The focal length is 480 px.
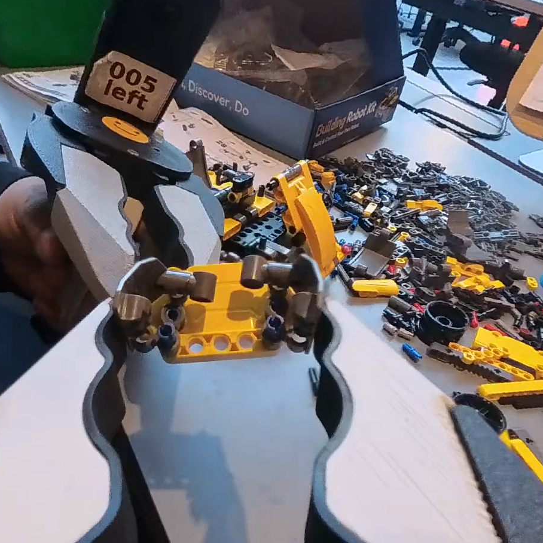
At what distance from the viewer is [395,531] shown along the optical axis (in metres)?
0.07

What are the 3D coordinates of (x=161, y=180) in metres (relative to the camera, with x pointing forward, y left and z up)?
(0.245, 0.056, 0.043)

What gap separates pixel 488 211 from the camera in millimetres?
535

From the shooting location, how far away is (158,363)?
281mm

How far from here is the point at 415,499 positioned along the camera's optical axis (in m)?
0.07

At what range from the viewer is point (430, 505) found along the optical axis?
72 mm

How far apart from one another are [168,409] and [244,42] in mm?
508

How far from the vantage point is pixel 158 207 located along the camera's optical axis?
0.713 feet

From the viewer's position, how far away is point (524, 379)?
327 millimetres

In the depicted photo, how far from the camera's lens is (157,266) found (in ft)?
0.45

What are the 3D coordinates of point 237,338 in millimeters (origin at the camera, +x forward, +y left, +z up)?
(147, 11, -22)

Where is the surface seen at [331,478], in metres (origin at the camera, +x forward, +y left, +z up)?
(0.075, -0.009, -0.034)

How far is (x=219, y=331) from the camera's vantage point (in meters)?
0.15
